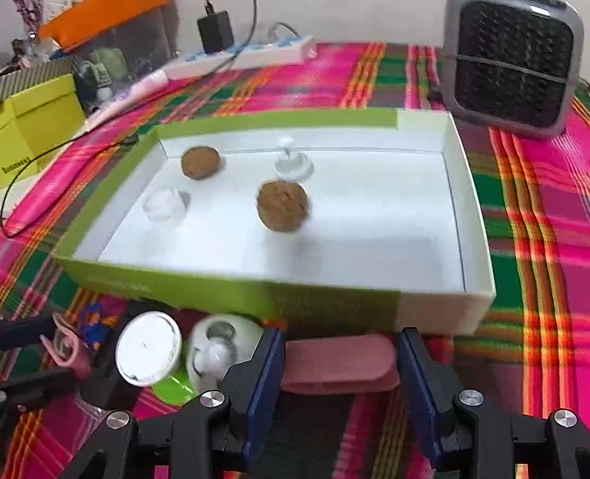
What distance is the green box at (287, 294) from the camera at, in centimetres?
12.9 cm.
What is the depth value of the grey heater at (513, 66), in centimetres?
18.2 cm.
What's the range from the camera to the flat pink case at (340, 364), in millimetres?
112 mm.
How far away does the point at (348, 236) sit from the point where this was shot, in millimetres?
180 mm.
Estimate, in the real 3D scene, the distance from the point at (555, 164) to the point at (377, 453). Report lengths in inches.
9.8 in.
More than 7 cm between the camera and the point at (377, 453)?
Yes.
